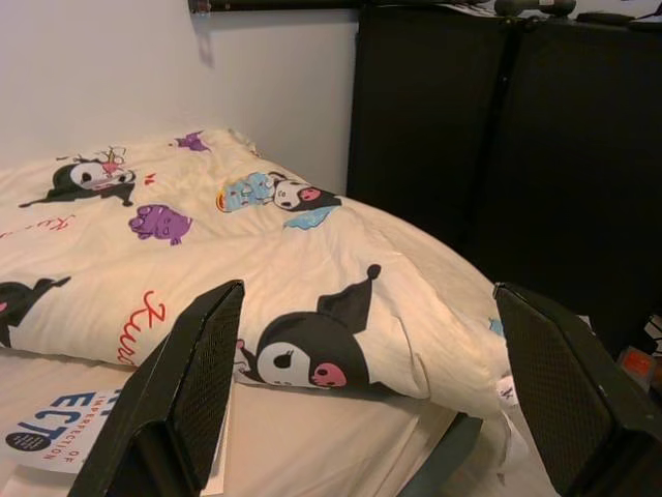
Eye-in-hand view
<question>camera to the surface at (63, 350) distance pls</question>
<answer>512 mm</answer>
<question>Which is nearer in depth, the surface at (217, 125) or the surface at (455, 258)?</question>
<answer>the surface at (455, 258)</answer>
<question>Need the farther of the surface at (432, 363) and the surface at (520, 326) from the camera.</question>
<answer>the surface at (432, 363)</answer>
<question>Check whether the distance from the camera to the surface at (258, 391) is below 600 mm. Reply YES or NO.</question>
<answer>YES</answer>
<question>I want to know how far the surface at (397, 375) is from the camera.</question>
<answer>444 mm</answer>
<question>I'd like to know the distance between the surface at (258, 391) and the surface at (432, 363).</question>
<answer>202 mm</answer>
